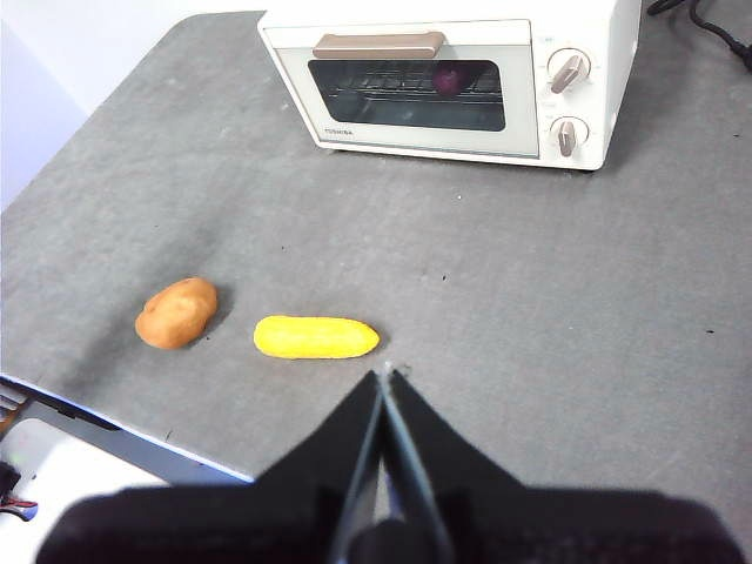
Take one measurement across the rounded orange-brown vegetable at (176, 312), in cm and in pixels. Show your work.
Physical size ≈ 6.5 cm
Edge pixels: (163, 289), (192, 338)
Size in pixels = √((192 − 163)² + (338 − 289)²) = 57 px
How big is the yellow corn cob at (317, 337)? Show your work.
Physical size ≈ 13.0 cm
Edge pixels: (254, 337), (378, 337)
Size in pixels = 378 − 254 = 124 px
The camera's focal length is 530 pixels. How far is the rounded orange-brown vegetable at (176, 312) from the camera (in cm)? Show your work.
Distance from the camera = focal length × physical size / size in pixels = 530 × 6.5 / 57 = 60.4 cm
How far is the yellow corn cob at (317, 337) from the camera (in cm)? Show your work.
Distance from the camera = focal length × physical size / size in pixels = 530 × 13.0 / 124 = 55.6 cm
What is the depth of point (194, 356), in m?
0.601
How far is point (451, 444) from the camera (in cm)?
9.3
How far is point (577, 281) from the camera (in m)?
0.524
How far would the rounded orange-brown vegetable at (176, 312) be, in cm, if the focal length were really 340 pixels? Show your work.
Distance from the camera = focal length × physical size / size in pixels = 340 × 6.5 / 57 = 38.8 cm
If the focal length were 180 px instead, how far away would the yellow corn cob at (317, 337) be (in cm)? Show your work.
Distance from the camera = focal length × physical size / size in pixels = 180 × 13.0 / 124 = 18.9 cm
